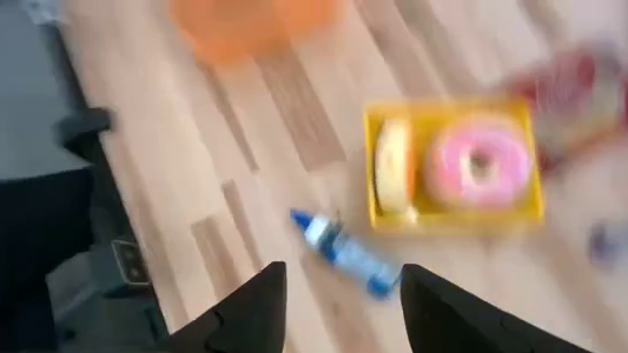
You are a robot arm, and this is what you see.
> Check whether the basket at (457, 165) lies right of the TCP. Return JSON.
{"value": true}
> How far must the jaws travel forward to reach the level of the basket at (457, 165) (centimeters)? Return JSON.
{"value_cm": 23.2}
